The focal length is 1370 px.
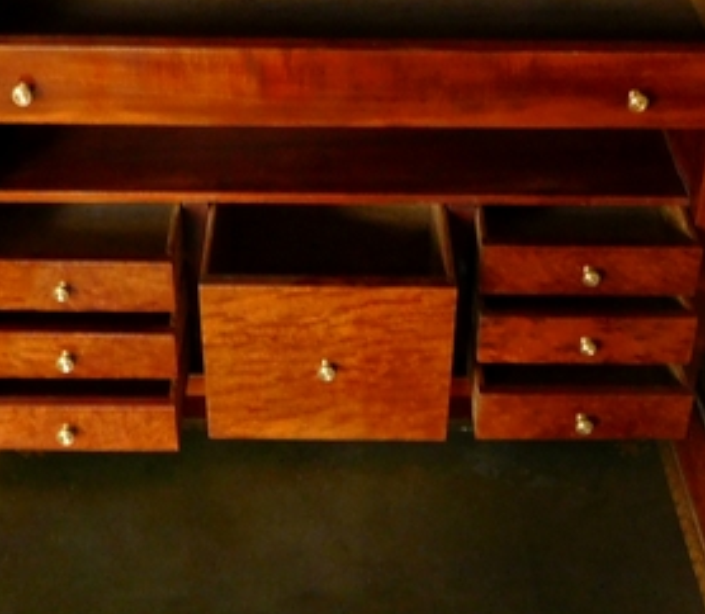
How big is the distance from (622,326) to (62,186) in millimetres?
417

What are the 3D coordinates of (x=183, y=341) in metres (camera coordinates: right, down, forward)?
(-0.13, 0.03, 1.04)

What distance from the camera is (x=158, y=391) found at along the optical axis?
104cm

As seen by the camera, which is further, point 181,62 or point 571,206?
point 571,206

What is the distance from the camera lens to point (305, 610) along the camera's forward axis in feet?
3.04

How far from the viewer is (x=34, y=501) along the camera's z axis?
1.01 meters

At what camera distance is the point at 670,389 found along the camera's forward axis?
1.03 meters

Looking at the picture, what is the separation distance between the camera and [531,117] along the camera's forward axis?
2.90 ft

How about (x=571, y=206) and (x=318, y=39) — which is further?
(x=571, y=206)

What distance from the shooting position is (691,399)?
1.03 metres

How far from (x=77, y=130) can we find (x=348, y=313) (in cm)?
26

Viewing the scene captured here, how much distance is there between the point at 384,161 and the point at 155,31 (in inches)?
7.4

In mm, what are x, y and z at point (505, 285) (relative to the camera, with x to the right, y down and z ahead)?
(112, -16, 998)

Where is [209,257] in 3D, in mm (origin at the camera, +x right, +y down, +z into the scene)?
(-105, -36, 1002)

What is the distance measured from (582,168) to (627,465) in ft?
0.76

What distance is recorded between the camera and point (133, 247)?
1.04m

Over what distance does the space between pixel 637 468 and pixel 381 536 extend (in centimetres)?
21

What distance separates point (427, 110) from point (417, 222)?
0.23 metres

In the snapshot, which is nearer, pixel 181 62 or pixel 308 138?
pixel 181 62

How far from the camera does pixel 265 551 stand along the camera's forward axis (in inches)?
38.4

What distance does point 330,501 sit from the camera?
1021 millimetres
